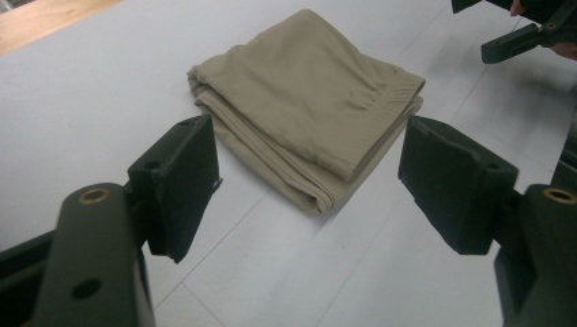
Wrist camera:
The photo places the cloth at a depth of 11.0 inches.
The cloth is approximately 6.9 inches in width.
